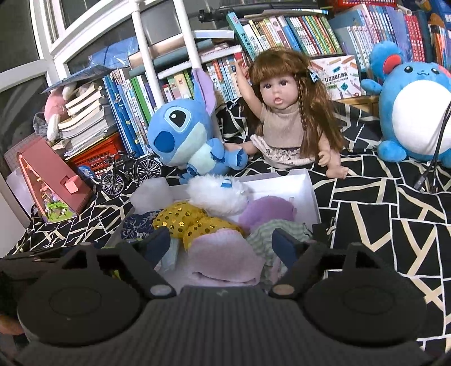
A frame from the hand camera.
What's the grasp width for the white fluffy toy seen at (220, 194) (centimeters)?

about 5.1 cm

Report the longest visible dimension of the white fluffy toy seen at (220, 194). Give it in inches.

about 3.0 in

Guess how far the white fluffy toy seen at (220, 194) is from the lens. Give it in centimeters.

about 25.6 cm

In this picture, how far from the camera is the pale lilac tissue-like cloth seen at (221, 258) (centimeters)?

about 17.0 cm

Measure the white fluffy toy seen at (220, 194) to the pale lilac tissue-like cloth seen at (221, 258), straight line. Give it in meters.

about 0.098 m

